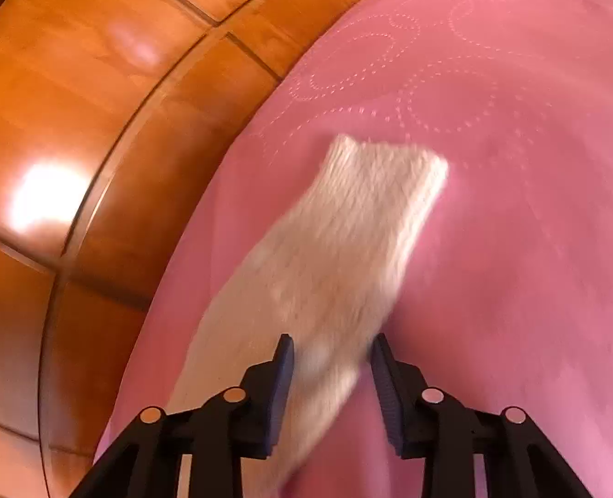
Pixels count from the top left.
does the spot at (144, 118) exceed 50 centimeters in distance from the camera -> No
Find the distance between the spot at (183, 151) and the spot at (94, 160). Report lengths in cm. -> 11.7 centimeters
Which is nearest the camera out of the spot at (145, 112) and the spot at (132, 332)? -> The spot at (145, 112)
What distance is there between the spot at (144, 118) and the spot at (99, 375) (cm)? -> 35.6 centimeters
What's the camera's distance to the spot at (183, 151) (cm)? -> 32.0 centimeters
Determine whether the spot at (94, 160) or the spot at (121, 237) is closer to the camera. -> The spot at (94, 160)
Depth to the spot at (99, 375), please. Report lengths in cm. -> 30.9 centimeters
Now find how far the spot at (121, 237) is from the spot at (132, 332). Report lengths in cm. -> 13.4 centimeters
